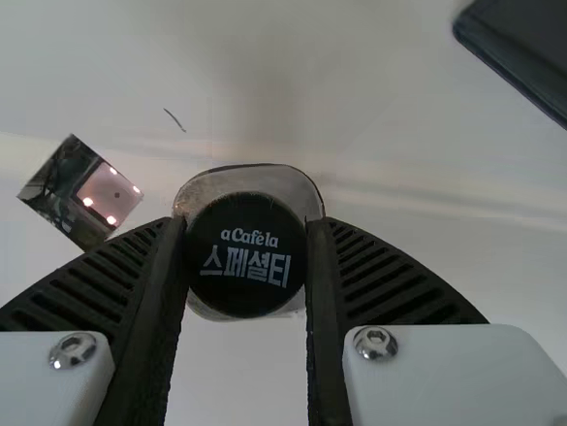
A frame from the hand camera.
- pixel (x=546, y=298) distance from viewpoint (cm): 29
- lens-to-cap at (x=245, y=298) distance (cm): 11
- pixel (x=200, y=288) compared to pixel (x=562, y=72), nearer: pixel (x=200, y=288)
- pixel (x=23, y=217) behind pixel (x=124, y=311) (depth) (cm): 19
- pixel (x=497, y=292) depth (from camera) (cm): 29
